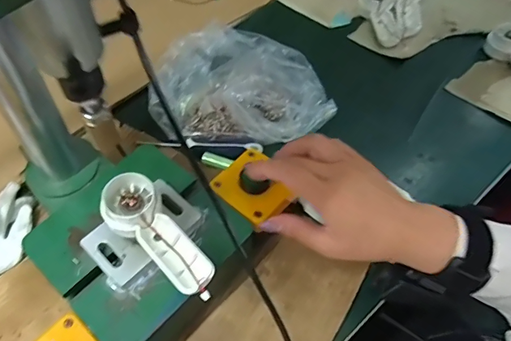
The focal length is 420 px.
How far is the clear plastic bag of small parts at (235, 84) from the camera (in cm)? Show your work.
Opposite edges: (161, 89), (333, 100)
Real size ≈ 21.3 cm
Size in the image = sqrt((333 - 161)^2 + (100 - 89)^2) = 172 px
Distance from the camera = focal length * real size / size in the image = 420 * 21.3 / 172 = 52.0 cm
